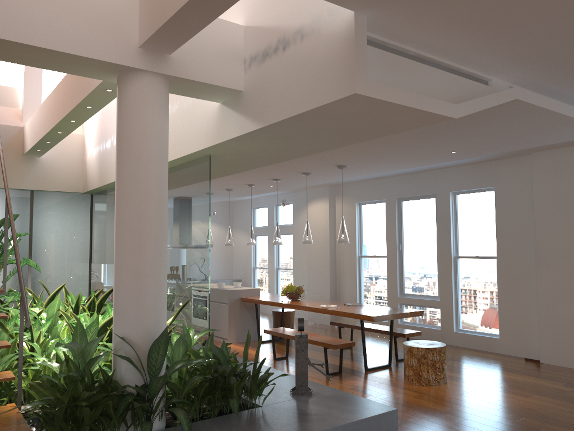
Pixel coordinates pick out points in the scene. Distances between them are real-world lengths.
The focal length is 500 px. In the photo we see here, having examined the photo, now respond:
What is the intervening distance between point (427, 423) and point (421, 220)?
4.48m

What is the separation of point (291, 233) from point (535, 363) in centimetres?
582

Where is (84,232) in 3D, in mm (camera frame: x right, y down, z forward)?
(-2851, 233, 7013)

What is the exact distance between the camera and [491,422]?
417 cm

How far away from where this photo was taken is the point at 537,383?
536cm

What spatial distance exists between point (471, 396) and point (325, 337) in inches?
71.1

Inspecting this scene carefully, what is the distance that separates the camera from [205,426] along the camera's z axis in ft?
10.0

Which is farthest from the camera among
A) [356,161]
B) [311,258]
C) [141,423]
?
[311,258]

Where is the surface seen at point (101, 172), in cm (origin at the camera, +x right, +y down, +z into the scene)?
(-233, -54, 624)

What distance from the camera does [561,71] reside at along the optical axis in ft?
11.6

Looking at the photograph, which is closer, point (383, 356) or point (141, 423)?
point (141, 423)

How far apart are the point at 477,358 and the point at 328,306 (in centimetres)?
213

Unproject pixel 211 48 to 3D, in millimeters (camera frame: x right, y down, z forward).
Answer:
(-517, -1136, 3386)

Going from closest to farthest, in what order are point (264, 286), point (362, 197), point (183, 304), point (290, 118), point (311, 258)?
point (290, 118), point (183, 304), point (362, 197), point (311, 258), point (264, 286)

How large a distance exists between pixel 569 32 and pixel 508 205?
14.2 feet

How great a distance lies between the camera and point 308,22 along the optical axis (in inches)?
116

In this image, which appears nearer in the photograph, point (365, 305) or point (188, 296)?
point (188, 296)

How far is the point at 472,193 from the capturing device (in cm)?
748

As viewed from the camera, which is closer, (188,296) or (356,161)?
(188,296)

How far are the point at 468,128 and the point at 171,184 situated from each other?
2.81m

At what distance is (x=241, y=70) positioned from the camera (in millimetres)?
3520

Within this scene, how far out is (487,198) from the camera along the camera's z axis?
728cm

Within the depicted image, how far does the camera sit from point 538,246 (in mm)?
6418
